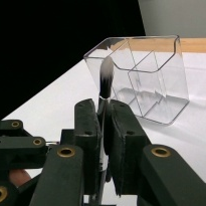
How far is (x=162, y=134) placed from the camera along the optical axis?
29.4 cm

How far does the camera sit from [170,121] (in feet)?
0.993

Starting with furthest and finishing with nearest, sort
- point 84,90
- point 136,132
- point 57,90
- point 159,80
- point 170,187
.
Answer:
point 57,90 > point 84,90 > point 159,80 > point 136,132 > point 170,187

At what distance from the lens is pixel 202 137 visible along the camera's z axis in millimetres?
270

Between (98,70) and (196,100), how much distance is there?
0.482 ft

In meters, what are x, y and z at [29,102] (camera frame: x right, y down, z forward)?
(-0.175, 0.000, 0.506)

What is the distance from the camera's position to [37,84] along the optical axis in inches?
39.50

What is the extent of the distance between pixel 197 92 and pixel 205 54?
0.109 metres

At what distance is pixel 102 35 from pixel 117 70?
98.1 centimetres

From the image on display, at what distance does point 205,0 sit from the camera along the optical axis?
1.346m

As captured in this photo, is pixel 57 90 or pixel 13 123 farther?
pixel 57 90

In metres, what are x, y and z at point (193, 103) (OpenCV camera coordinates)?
(0.126, 0.001, 0.320)

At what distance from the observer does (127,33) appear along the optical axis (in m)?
1.335

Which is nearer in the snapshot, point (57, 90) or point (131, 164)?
point (131, 164)

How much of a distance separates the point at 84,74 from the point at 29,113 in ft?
0.516

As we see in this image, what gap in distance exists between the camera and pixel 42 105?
47.2 cm

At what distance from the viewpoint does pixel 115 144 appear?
0.085 m
